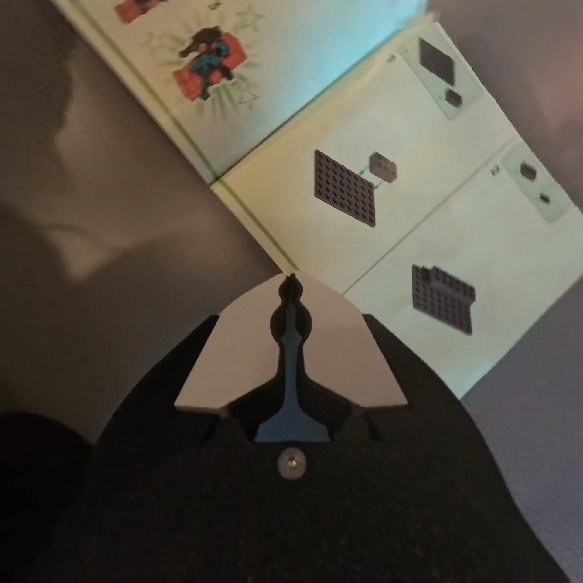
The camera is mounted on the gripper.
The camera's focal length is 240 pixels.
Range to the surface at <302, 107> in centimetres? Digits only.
14.7

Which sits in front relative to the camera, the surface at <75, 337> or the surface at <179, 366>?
surface at <179, 366>

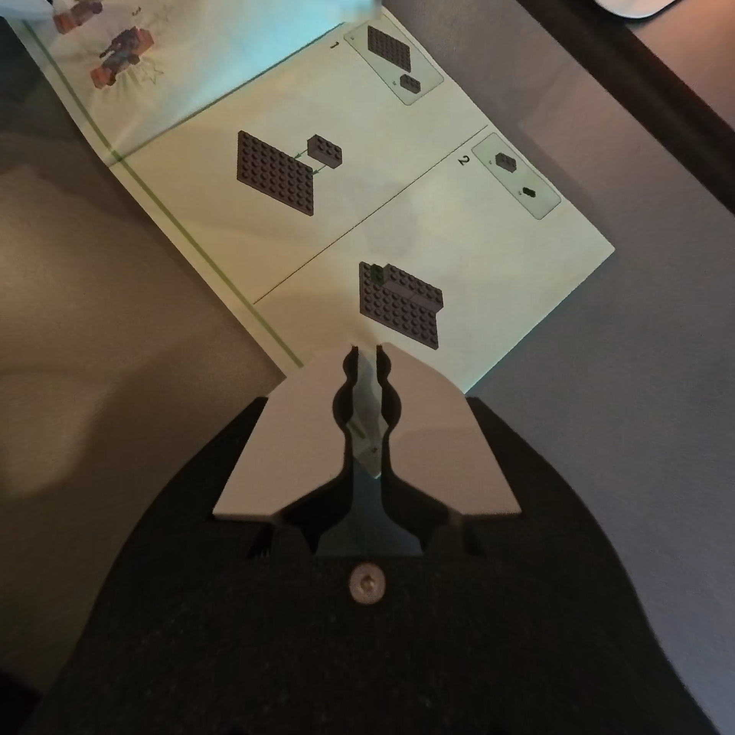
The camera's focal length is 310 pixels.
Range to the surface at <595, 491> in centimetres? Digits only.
14.8

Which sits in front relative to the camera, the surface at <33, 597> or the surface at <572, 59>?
surface at <33, 597>

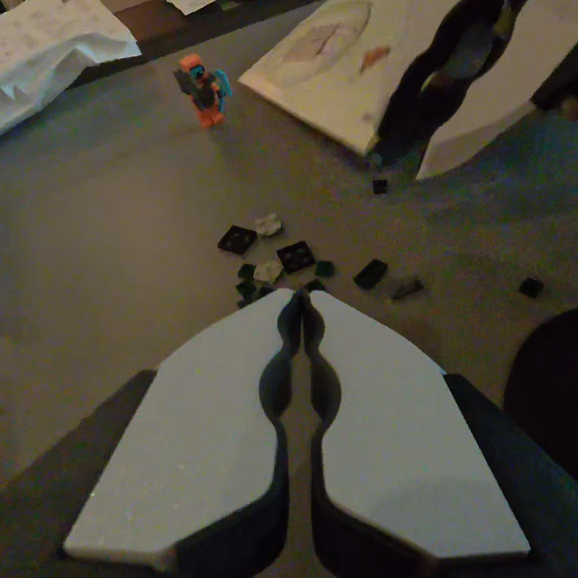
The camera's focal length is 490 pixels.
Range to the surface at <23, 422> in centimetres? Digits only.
22.1

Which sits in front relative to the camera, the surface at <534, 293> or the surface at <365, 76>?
surface at <534, 293>

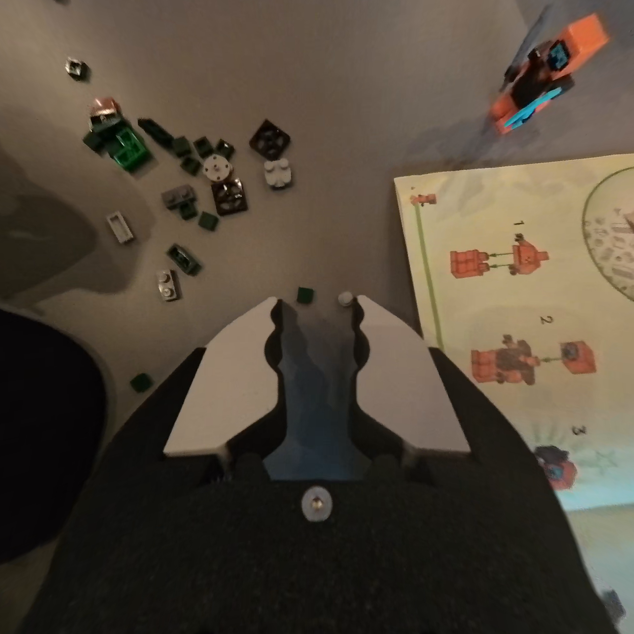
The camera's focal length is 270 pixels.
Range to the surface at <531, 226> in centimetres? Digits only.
13.8

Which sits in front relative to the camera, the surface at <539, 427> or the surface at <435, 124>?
surface at <539, 427>

